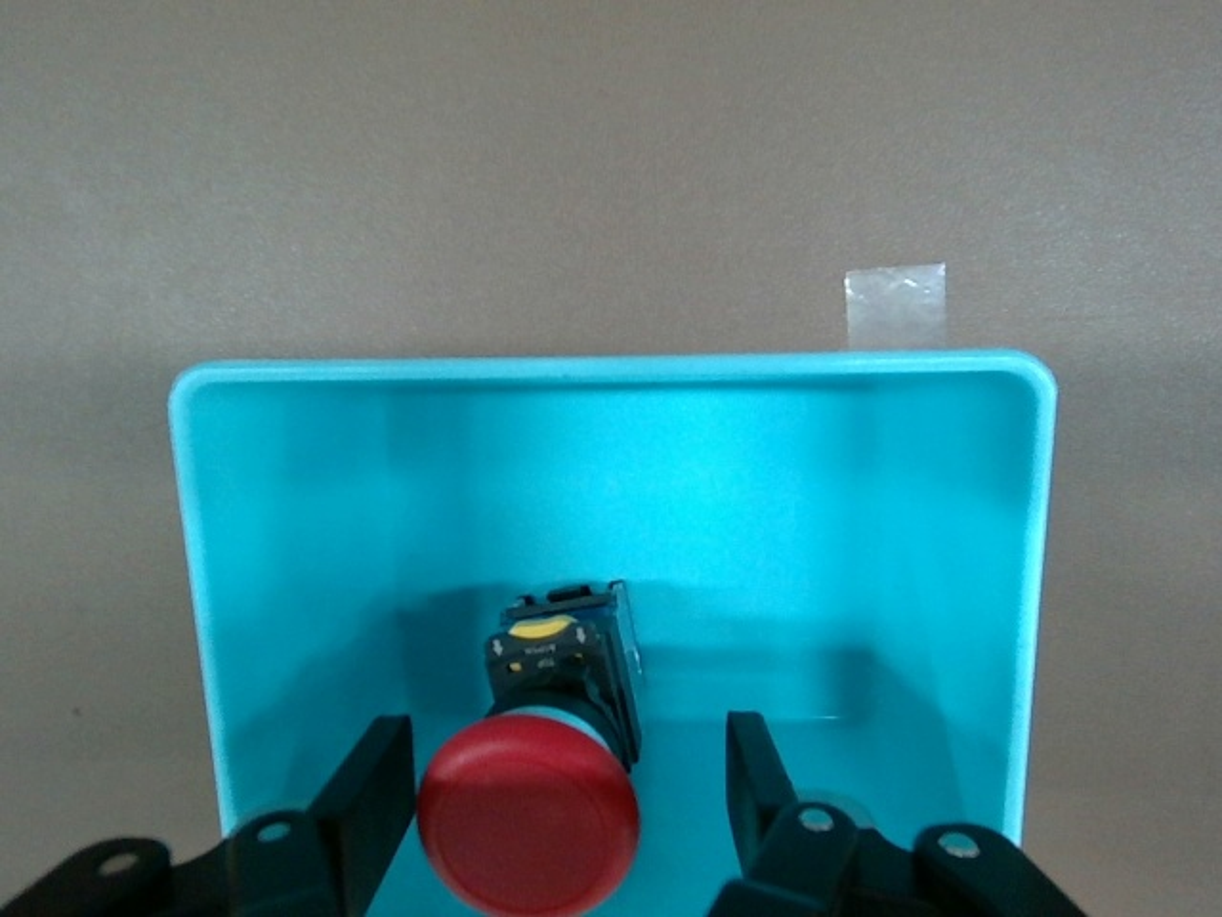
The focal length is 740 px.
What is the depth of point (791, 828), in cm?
11.0
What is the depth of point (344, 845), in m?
0.12
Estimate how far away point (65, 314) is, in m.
0.20
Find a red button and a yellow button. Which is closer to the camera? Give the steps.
Red button: pixel (527, 812), depth ≈ 11.9 cm
Yellow button: pixel (541, 629), depth ≈ 15.6 cm
Depths: 11.9 < 15.6
Closer: red button
